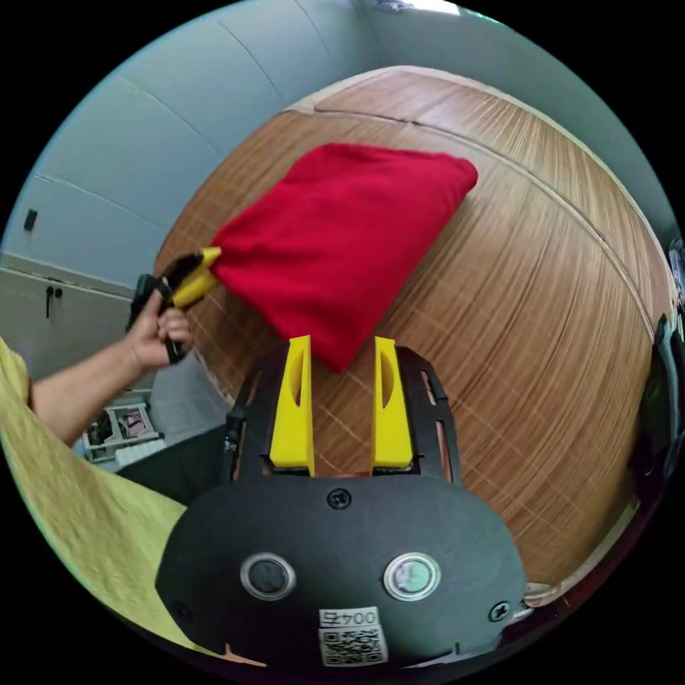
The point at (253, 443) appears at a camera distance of 63 millimeters.
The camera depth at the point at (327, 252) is 192 millimeters.
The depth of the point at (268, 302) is 202 millimeters.
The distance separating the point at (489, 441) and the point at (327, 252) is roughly 300 millimeters.
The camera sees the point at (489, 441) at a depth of 196 millimeters.
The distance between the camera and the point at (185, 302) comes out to 217 millimeters.
